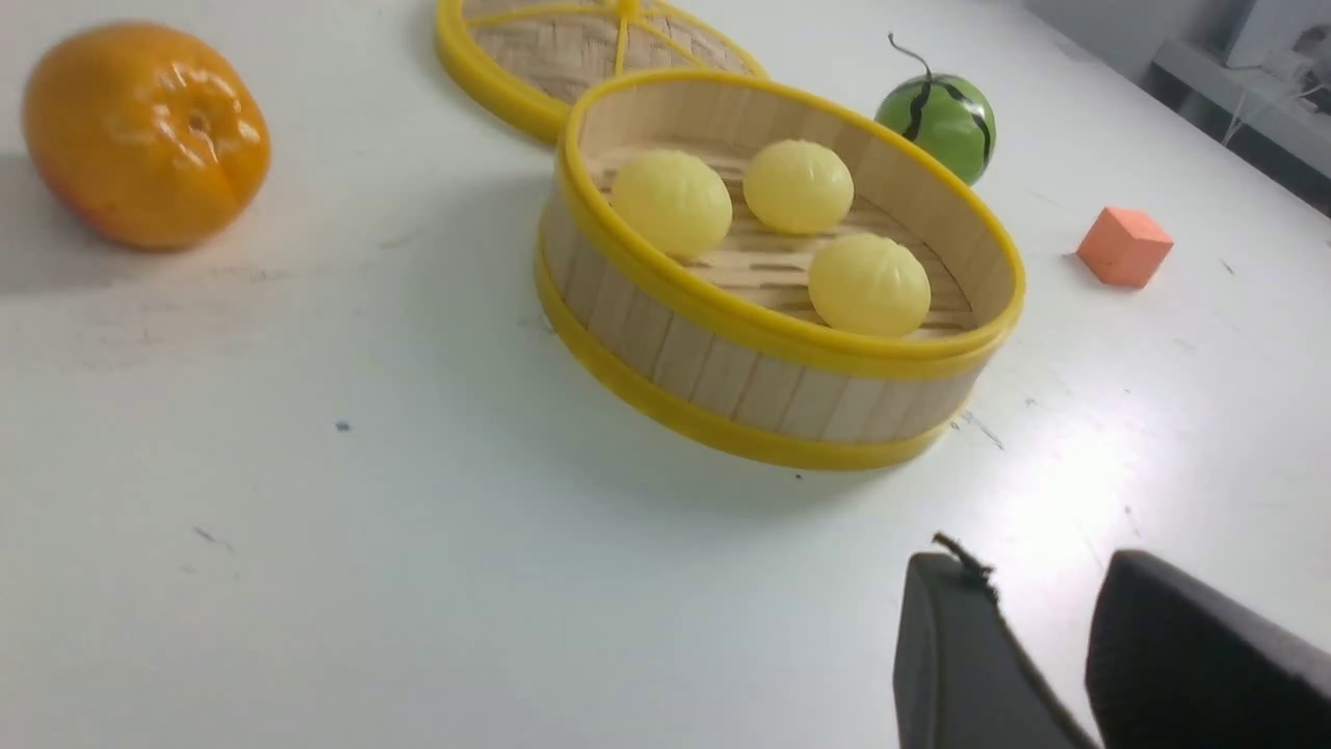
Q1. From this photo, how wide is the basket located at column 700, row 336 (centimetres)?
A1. About 19.5 cm

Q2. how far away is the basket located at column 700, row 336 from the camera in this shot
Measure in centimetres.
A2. About 35.7 cm

